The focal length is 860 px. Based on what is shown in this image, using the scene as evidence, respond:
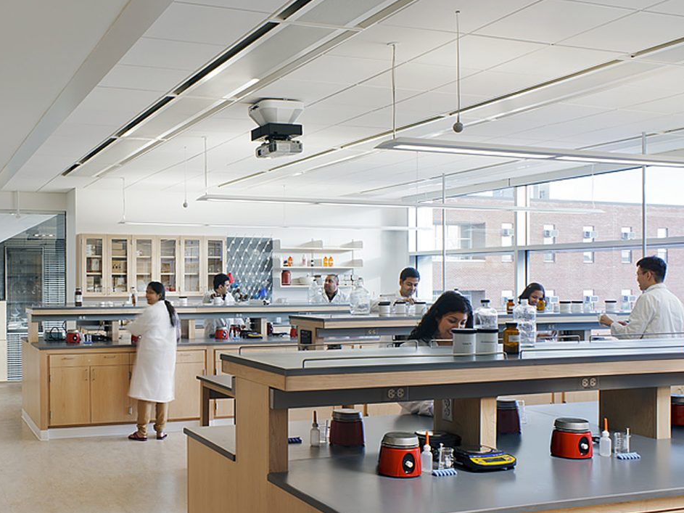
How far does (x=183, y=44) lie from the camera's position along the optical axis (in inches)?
176

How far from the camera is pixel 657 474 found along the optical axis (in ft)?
9.13

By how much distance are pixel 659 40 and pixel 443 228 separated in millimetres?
7061

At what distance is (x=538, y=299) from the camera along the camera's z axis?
8625 millimetres

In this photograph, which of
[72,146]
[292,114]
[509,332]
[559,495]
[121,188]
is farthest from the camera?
[121,188]

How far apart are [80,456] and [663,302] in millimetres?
4677

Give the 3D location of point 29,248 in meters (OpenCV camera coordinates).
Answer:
(-4.34, -0.11, 11.79)

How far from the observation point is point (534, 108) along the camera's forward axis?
641cm

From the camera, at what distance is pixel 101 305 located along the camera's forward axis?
8370mm

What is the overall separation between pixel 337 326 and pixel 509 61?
10.4 ft

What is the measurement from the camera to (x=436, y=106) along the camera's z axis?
634 cm

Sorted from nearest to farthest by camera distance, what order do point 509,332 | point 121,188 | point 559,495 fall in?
point 559,495, point 509,332, point 121,188

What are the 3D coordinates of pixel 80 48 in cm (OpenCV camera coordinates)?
(-119, -95, 390)

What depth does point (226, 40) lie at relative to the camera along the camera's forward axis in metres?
4.41

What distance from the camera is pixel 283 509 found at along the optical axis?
260 cm

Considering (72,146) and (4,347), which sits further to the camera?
(4,347)

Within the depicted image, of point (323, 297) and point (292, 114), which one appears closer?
point (292, 114)

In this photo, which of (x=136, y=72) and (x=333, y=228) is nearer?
(x=136, y=72)

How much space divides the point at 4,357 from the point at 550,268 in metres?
7.77

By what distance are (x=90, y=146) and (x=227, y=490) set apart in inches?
209

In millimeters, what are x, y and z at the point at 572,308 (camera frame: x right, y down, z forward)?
(2334, 524, 8742)

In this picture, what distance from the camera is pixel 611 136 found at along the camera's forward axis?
7.72 metres

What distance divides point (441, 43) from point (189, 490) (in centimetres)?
273
